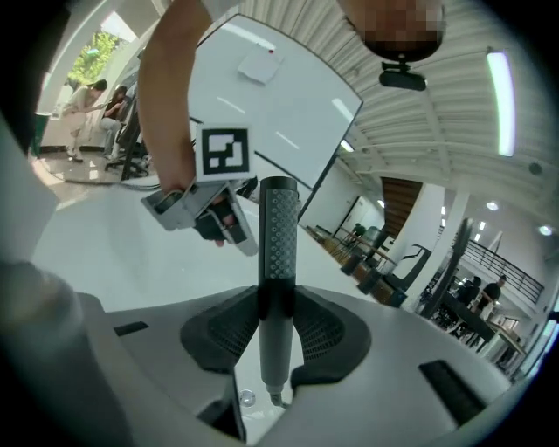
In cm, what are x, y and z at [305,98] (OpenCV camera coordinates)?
(17.2, -79.4, 66.7)

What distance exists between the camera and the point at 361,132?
96.65 inches

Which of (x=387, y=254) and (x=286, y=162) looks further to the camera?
(x=387, y=254)

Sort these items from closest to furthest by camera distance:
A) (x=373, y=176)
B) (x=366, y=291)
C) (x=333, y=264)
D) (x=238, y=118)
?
1. (x=366, y=291)
2. (x=333, y=264)
3. (x=238, y=118)
4. (x=373, y=176)

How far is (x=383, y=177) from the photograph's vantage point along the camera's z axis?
3297 mm

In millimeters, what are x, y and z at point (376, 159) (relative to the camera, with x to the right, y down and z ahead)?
(2630, -1654, 2888)

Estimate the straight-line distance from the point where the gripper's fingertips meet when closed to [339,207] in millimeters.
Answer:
5321

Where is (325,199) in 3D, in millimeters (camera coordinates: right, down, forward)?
(1700, -786, 4642)

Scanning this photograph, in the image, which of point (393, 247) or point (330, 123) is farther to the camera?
point (393, 247)

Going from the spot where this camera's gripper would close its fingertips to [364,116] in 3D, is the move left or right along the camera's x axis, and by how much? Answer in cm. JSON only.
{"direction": "right", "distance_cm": 173.8}

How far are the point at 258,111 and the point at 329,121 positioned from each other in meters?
0.495

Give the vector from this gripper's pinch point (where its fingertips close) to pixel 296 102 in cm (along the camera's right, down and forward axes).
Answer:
(12.0, -79.8, 56.0)

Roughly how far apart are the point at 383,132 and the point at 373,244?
3.017 m

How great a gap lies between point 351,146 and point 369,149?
433 mm

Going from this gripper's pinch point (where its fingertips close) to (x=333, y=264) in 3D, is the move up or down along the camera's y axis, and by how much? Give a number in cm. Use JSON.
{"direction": "down", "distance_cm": 12.2}

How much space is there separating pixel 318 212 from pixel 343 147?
2366 mm

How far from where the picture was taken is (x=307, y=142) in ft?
2.597

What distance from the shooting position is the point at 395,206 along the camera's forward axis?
3356 mm

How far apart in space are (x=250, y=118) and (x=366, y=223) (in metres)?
5.888

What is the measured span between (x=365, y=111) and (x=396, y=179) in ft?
7.183

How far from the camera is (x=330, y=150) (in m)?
0.857

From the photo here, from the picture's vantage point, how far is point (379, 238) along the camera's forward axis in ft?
11.119

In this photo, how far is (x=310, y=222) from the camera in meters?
4.851

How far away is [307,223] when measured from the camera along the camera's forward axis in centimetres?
483.8

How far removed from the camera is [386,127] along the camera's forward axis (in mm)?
1842

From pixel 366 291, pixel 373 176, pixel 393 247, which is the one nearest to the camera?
pixel 366 291

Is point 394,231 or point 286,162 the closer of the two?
point 286,162
